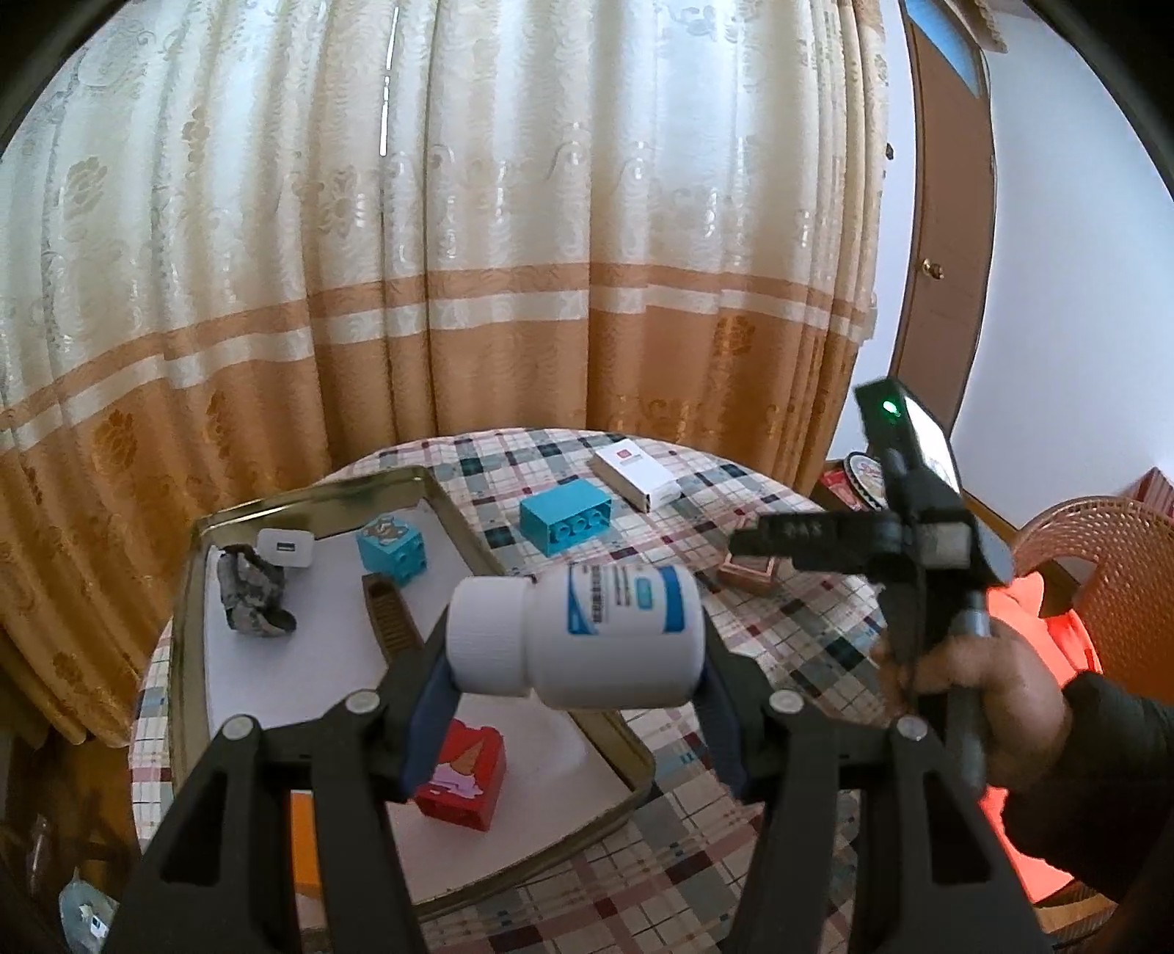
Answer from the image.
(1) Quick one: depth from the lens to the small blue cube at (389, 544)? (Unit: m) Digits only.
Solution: 0.275
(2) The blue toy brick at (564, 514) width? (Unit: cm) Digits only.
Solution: 4.7
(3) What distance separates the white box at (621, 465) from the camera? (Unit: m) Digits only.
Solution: 0.402
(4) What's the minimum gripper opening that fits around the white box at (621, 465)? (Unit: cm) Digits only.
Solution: 4.6
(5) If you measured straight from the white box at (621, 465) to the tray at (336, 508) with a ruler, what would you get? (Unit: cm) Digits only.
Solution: 24.8
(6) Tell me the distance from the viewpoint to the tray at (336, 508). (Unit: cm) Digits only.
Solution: 32.2
